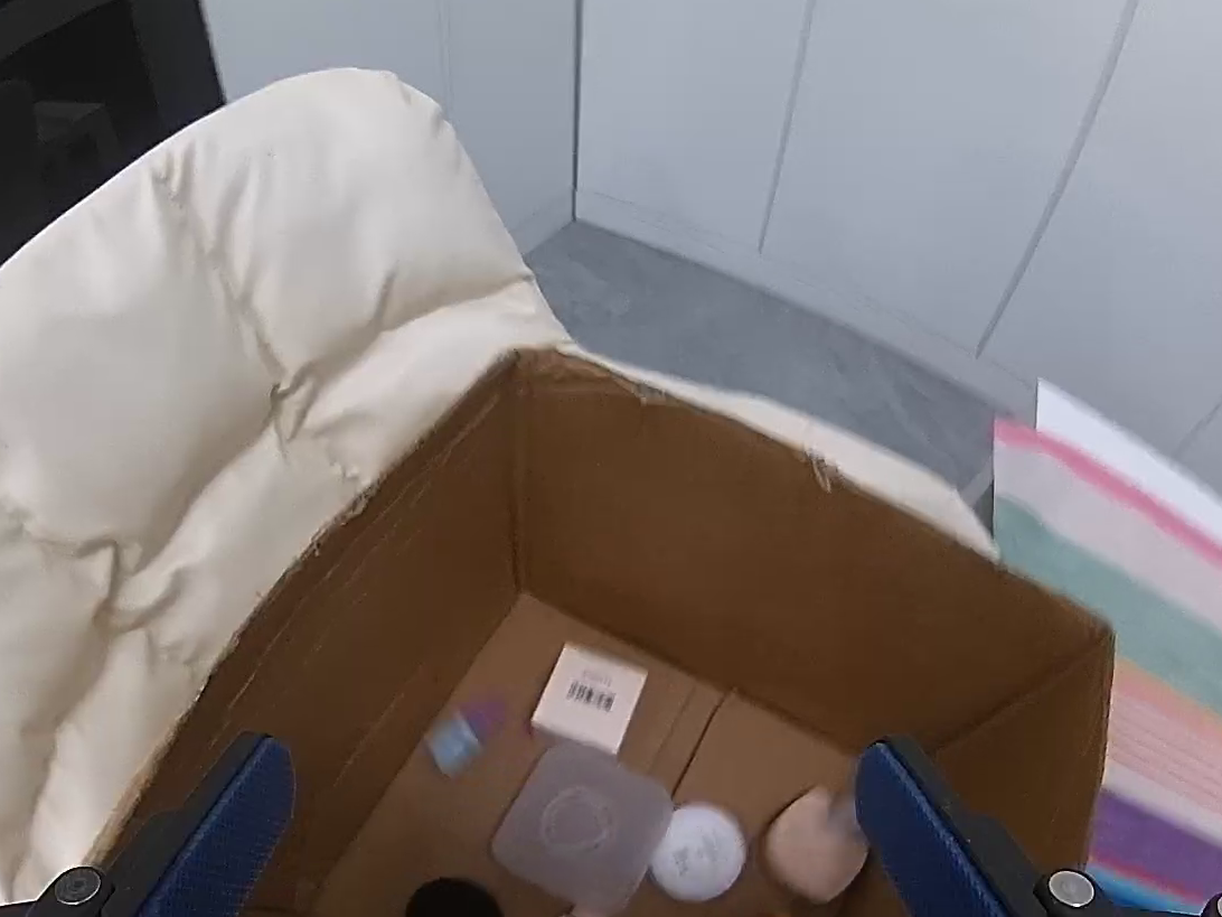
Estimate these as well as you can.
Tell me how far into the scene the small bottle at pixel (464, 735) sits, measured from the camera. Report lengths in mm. 407 millimetres
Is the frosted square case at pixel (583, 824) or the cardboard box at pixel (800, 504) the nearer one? The cardboard box
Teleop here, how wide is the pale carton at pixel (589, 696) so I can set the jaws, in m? 0.050 metres
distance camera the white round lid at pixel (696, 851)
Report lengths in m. 0.354 metres
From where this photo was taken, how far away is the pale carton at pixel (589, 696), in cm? 37.3 centimetres
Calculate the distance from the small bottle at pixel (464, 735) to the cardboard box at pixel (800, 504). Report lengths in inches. 9.7 inches
